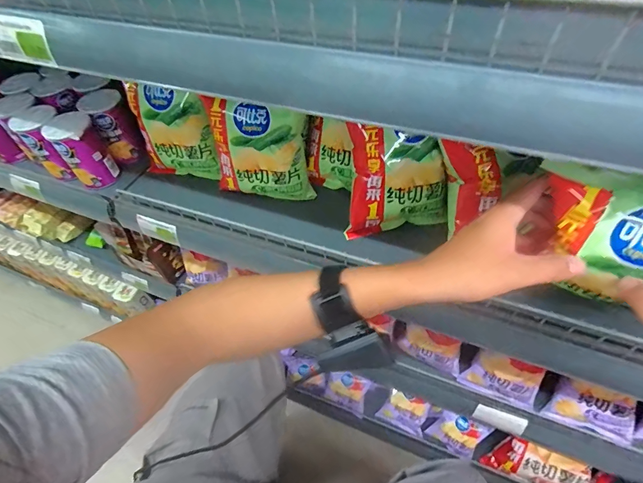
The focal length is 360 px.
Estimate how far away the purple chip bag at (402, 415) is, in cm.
90.2
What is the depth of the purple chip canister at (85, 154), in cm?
60.5
